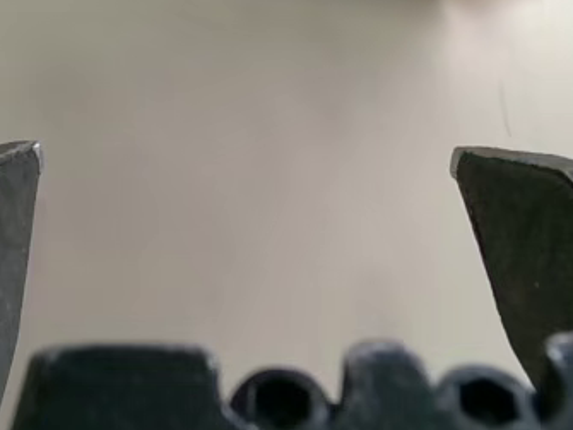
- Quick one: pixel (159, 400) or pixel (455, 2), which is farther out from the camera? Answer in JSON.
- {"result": "pixel (455, 2)"}
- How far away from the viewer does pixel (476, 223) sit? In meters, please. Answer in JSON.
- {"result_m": 0.106}
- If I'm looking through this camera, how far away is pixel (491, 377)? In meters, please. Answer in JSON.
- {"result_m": 0.060}
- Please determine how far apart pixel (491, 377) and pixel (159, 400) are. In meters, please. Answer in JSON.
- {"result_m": 0.028}
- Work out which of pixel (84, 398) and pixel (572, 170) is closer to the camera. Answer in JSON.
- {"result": "pixel (84, 398)"}
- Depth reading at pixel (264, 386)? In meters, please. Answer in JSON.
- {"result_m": 0.061}
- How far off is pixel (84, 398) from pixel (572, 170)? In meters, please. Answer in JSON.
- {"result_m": 0.059}
